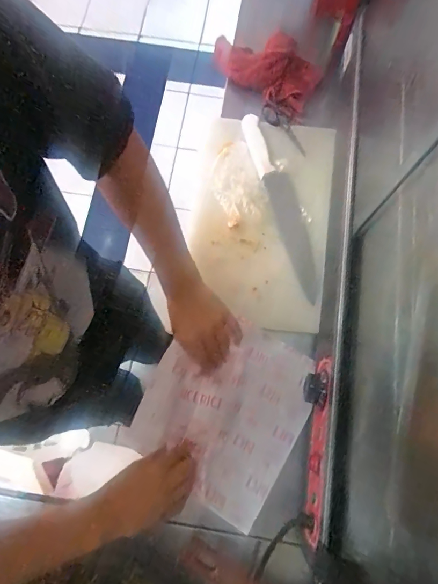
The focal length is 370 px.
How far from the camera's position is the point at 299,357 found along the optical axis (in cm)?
62.3

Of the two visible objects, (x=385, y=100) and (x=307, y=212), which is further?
(x=385, y=100)

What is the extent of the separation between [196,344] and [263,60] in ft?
1.89

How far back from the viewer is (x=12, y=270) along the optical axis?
12.10 inches

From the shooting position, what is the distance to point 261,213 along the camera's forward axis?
26.42 inches

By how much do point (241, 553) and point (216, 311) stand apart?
1.145 ft

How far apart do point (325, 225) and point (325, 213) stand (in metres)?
0.02

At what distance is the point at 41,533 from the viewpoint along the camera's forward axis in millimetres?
430

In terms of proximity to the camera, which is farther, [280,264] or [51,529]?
[280,264]

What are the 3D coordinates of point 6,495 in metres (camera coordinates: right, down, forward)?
(-0.332, 0.318, 0.582)

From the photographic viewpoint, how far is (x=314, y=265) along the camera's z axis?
65.1 cm

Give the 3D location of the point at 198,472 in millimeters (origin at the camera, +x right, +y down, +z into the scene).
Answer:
(-31, 268, 555)

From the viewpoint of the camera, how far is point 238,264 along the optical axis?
647 millimetres

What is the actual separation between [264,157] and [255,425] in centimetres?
47.7

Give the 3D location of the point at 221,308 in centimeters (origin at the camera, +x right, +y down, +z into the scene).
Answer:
(0.4, 2.5, 56.2)

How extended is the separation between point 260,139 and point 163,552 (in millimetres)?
698

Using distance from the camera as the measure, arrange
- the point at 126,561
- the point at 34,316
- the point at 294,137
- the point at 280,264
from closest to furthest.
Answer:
1. the point at 34,316
2. the point at 126,561
3. the point at 280,264
4. the point at 294,137

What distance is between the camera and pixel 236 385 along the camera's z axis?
600 millimetres

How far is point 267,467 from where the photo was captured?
0.57 meters

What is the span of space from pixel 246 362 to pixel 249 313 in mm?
81

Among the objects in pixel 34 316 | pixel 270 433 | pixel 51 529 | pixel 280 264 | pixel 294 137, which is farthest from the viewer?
pixel 294 137

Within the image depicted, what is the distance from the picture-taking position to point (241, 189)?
67.4 centimetres
